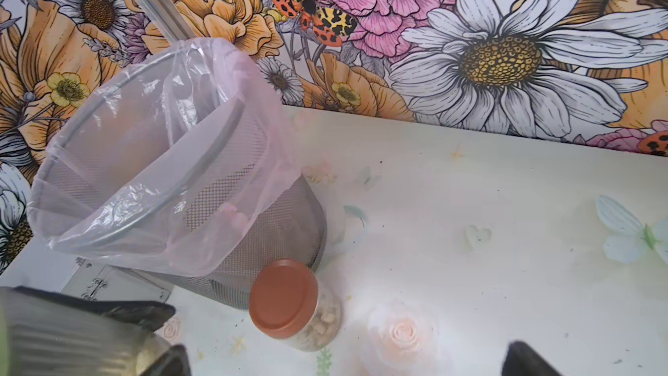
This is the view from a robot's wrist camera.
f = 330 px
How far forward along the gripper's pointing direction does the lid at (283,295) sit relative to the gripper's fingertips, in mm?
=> 219 mm
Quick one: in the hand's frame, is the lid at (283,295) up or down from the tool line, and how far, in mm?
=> 206 mm down
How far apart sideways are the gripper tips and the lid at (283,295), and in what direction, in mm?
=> 74 mm to the left
